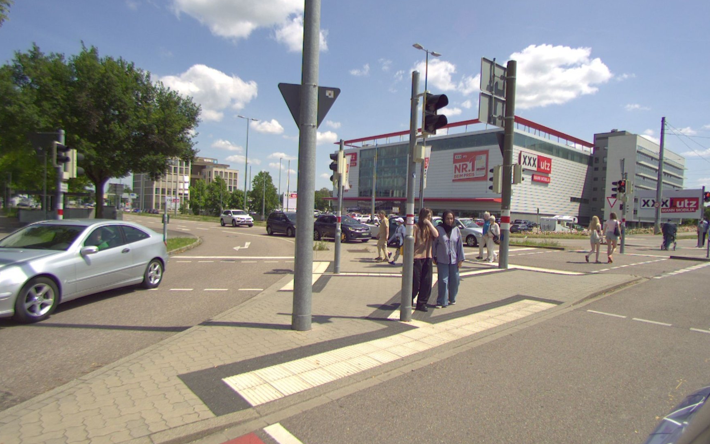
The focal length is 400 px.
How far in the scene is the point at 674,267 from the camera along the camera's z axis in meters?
12.6

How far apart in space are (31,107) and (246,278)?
64.6ft

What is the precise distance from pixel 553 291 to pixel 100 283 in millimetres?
8421

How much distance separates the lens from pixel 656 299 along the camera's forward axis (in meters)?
7.48

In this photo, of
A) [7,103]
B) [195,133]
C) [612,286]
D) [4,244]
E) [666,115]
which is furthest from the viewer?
[666,115]

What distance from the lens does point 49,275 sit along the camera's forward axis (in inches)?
231

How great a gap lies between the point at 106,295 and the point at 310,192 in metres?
4.82

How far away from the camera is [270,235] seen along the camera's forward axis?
27.0 m

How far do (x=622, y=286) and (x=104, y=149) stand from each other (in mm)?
25623

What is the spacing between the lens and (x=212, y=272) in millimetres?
10519

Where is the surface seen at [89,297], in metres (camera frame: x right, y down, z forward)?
(-4.72, 1.29, 7.16)

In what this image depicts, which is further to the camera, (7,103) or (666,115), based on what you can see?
(666,115)

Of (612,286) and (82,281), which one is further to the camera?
(612,286)

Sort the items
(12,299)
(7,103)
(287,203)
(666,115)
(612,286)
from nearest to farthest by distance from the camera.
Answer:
(12,299) < (612,286) < (7,103) < (666,115) < (287,203)

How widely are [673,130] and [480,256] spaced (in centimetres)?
4073

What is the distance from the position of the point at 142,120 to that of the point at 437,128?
22108mm

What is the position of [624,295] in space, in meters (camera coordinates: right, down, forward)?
(5.25, 1.38, 7.95)

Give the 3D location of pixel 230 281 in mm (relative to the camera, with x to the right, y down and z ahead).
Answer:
(-2842, 1309, 9178)

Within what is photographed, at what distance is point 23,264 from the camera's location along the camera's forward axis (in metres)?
5.57

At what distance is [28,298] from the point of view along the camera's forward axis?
5546 millimetres

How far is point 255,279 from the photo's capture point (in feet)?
31.1

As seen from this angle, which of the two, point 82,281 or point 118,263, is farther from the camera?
point 118,263

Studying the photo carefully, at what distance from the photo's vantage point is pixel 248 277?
9.75 meters
